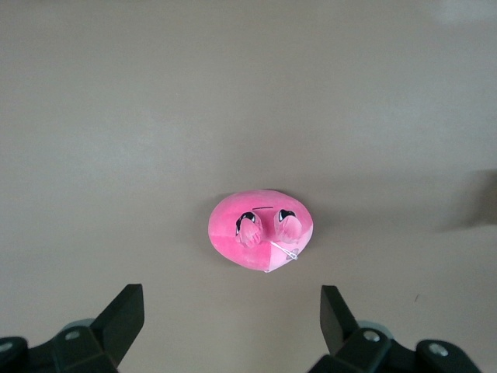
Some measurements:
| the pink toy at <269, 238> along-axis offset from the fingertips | 342 millimeters. |
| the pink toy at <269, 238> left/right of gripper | Right. |
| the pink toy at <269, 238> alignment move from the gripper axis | Right: 42 millimeters, then down: 51 millimeters. |
